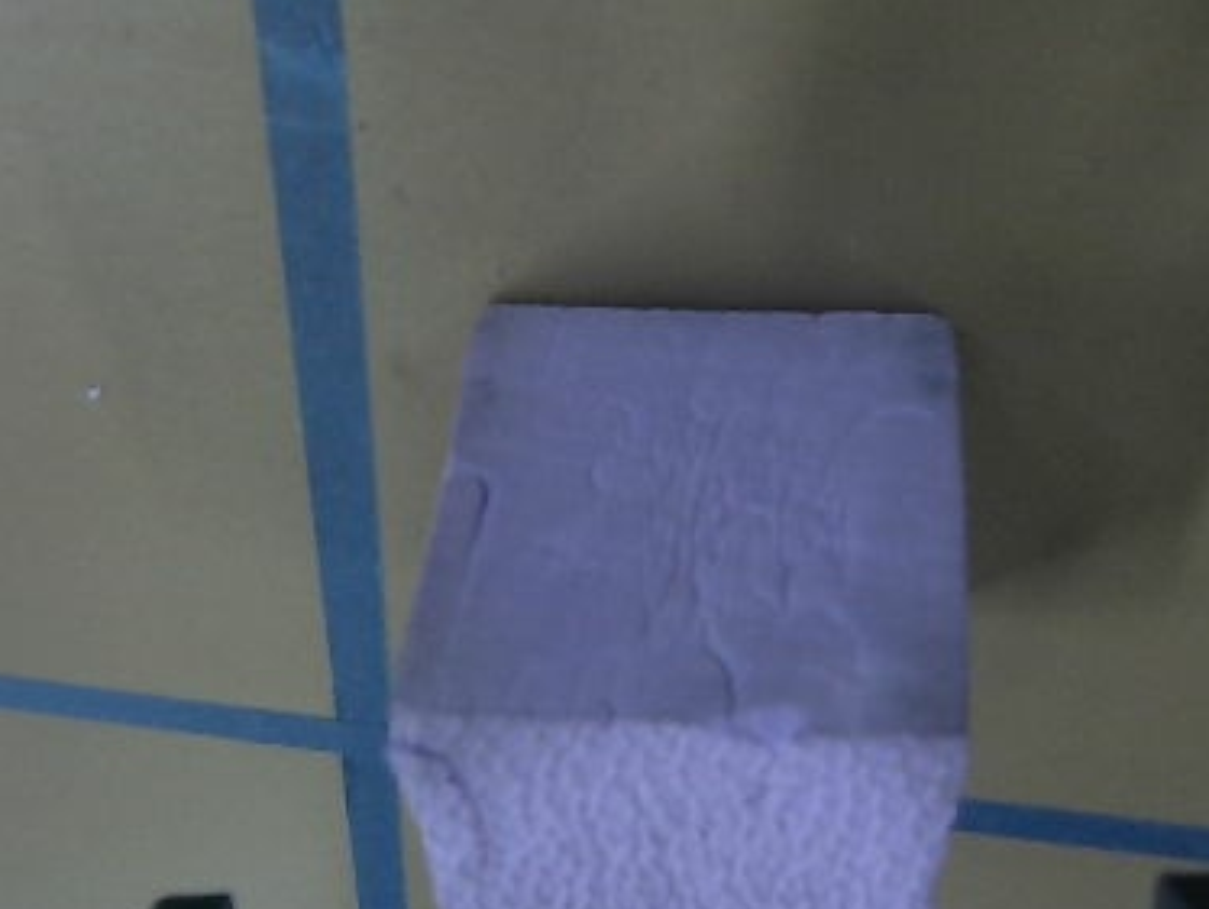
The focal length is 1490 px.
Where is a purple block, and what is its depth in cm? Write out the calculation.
Pixel: (683, 697)
Edge pixels: (407, 659), (966, 671)
Size in the image = sqrt((966 - 407)^2 + (671 - 659)^2) = 559 px
Physical size ≈ 5.4 cm
Depth = focal length * physical size / size in the image = 1490 * 5.4 / 559 = 14.4 cm
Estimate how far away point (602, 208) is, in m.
0.18
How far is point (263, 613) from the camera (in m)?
0.24
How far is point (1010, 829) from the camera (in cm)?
25.4
